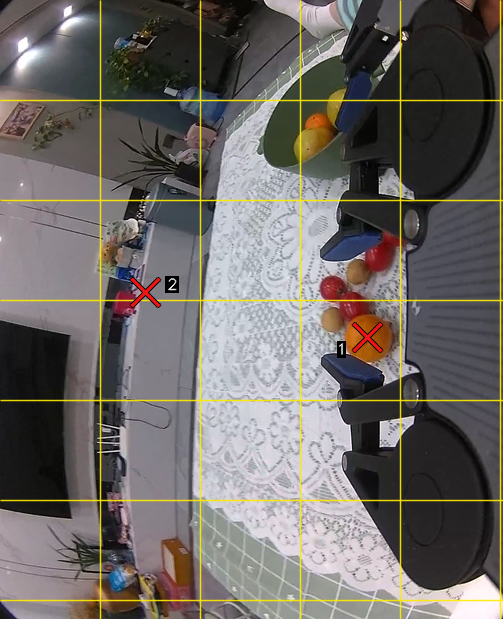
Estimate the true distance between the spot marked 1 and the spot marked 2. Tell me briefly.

Estimated: 5.4 ft.

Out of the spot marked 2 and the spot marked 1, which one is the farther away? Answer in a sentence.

It would be the spot marked 2.

